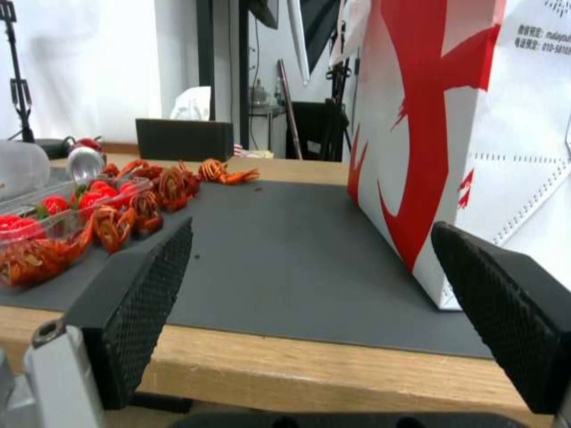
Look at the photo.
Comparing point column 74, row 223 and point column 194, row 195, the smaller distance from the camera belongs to point column 74, row 223.
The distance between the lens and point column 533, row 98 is 7.9 inches.
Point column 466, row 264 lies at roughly 4.0 inches from the camera.
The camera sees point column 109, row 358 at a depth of 2.8 inches.
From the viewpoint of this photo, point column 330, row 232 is 14.6 inches away.
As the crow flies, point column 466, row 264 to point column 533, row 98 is 6.5 inches.
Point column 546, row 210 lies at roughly 8.7 inches from the camera.
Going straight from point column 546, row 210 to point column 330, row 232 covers 8.2 inches.
